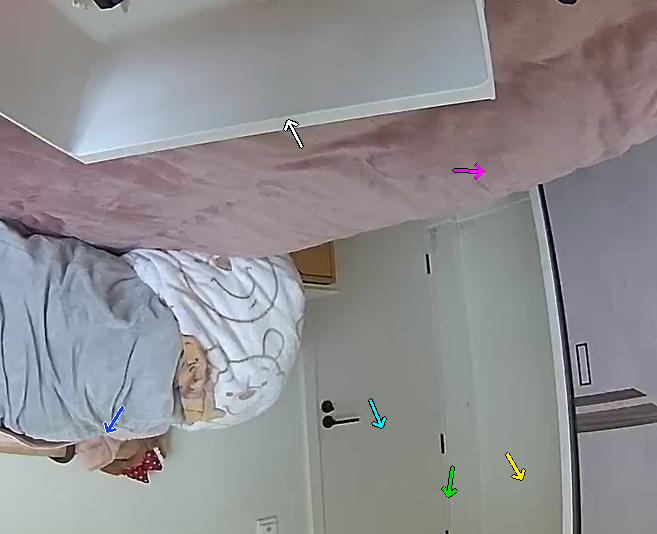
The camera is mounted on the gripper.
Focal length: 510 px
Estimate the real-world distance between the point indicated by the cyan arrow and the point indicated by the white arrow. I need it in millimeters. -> 2128
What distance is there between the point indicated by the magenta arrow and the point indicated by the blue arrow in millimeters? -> 892
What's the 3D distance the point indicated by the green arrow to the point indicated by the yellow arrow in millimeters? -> 422
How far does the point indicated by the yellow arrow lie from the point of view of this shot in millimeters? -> 2181
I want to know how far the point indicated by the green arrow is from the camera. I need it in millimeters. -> 2440
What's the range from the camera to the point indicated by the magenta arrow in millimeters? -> 515
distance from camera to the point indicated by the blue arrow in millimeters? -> 968
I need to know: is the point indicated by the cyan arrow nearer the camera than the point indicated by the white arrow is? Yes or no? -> no
